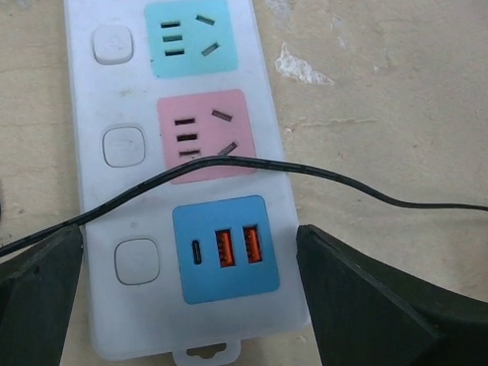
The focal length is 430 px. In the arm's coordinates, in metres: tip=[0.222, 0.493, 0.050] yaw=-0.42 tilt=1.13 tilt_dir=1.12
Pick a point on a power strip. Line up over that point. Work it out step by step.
Power strip: pixel (194, 279)
Where the gripper would land: (189, 231)
Offset right in the image ~ 0.002 m
Offset up in the image ~ -0.016 m
Image right, in the arm's axes = (cos(yaw), sin(yaw)) = (cos(-0.42), sin(-0.42)) = (0.913, -0.408)
Image up, in the arm's axes = (-sin(yaw), cos(yaw)) = (0.408, 0.913)
Move = offset right * image right + offset up * image up = 0.002 * (0.913, -0.408) + (-0.016) * (0.408, 0.913) = (-0.005, -0.015) m
New position = tip + move = (0.222, 0.493) + (-0.005, -0.015) = (0.217, 0.478) m
Length of the move = sqrt((-0.005)**2 + (-0.015)**2) = 0.016 m
Lined up already (within 0.02 m)? 0.016 < 0.02, so yes
